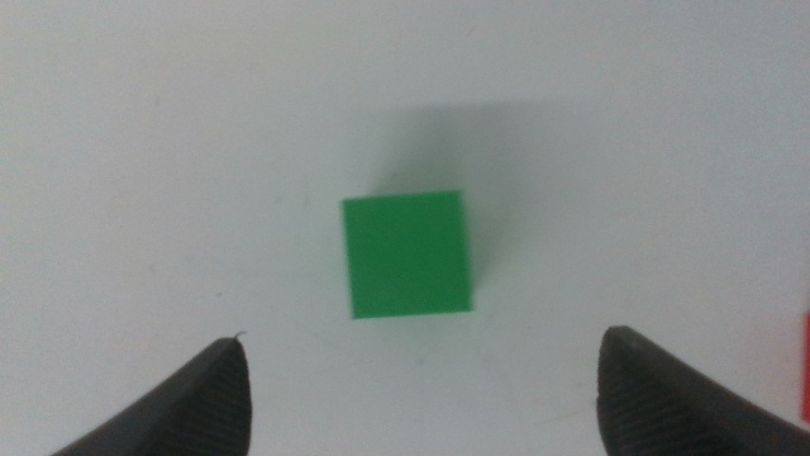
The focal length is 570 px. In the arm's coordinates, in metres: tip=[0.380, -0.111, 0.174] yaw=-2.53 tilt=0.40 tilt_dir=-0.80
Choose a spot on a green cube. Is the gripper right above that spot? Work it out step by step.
Green cube: at (408, 251)
Going straight down, the gripper lands at: (438, 305)
Error right in the image ≈ -0.010 m
Error up in the image ≈ 0.022 m
Image right, in the arm's axes = (cos(yaw), sin(yaw)) = (cos(-2.53), sin(-2.53)) = (-0.819, -0.574)
Image up, in the arm's axes = (-sin(yaw), cos(yaw)) = (0.574, -0.819)
Move = error right × image right + error up × image up = -0.010 × (-0.819, -0.574) + 0.022 × (0.574, -0.819) = (0.021, -0.012) m
New position = tip + move = (0.380, -0.111) + (0.021, -0.012) = (0.401, -0.123) m
Length of the move = √(0.021² + (-0.012)²) = 0.024 m
Lined up (within 0.02 m)? 0.024 ≥ 0.02, so no
